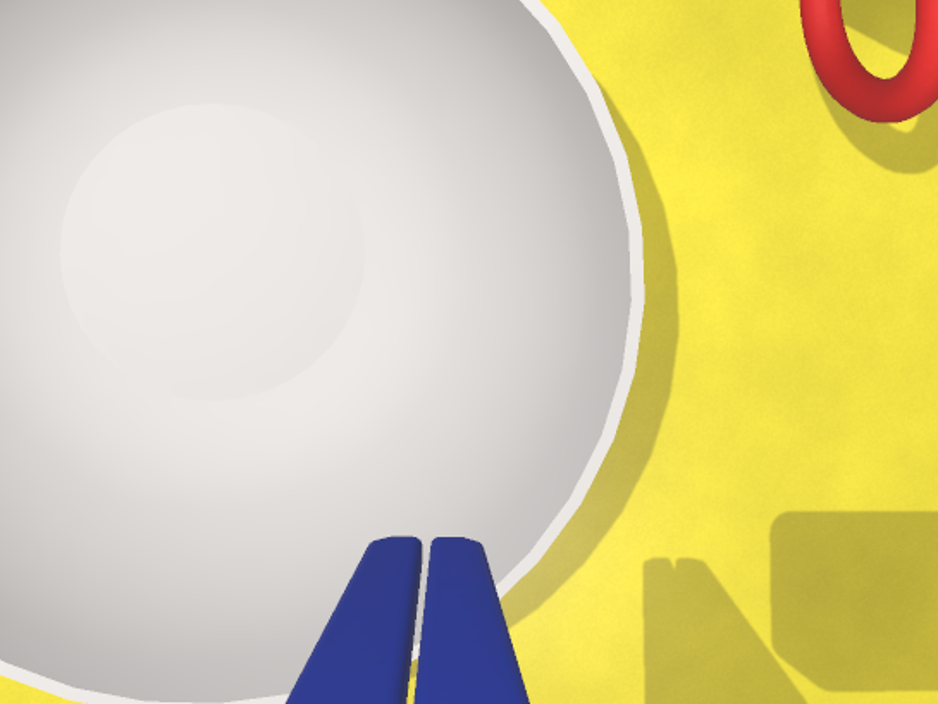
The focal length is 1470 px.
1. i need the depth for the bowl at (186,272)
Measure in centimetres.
It's 36.2 cm away.
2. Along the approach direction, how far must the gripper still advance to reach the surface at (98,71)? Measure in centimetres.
Estimated 20.4 cm.
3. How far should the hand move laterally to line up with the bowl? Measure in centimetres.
About 7.2 cm to the left.
